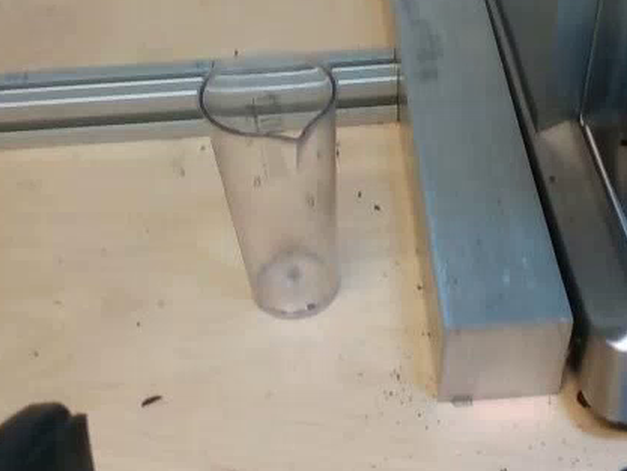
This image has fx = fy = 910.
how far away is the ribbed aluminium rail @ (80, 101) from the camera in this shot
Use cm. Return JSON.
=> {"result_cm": 49.2}
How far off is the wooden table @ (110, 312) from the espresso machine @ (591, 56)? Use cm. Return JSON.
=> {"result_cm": 24.1}
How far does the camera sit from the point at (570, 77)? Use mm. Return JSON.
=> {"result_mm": 397}
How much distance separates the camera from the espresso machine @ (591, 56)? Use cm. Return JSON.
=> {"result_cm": 38.9}
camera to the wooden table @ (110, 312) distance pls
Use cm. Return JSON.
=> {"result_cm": 41.9}
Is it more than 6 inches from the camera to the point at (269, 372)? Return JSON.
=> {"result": true}
